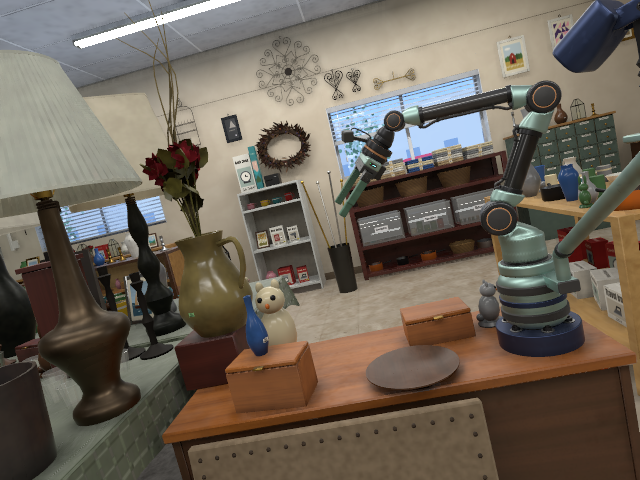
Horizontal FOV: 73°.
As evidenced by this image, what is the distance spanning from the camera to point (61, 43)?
4.125 metres

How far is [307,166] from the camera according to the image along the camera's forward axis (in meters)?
5.241

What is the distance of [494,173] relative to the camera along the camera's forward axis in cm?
495.3

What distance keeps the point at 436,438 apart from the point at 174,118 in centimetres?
97.3

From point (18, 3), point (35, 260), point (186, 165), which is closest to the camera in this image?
point (186, 165)

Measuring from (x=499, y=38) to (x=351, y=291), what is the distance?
3298 mm

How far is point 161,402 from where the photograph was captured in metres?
1.067

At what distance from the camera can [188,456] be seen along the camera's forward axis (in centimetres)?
97.8

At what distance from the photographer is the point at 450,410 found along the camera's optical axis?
32.26 inches

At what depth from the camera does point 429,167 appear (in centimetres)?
470.9

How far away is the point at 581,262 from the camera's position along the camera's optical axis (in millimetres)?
2513

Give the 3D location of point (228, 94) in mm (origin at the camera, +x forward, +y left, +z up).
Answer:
(5209, 1110, 1765)

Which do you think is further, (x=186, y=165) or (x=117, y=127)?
(x=117, y=127)

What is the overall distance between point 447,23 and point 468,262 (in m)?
2.713

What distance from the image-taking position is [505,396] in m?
0.889

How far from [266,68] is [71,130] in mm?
4663

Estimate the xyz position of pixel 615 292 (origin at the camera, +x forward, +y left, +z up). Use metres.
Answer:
(1.978, -1.361, -0.242)

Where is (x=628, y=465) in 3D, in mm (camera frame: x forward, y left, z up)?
(885, -636, -465)

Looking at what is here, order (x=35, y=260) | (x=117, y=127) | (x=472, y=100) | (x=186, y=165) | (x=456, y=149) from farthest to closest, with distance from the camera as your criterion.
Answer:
(x=456, y=149), (x=35, y=260), (x=117, y=127), (x=186, y=165), (x=472, y=100)

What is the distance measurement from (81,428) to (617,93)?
5.834 metres

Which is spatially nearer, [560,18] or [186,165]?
[186,165]

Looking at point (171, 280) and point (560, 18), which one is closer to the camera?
point (171, 280)

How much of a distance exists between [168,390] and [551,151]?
471.6 cm
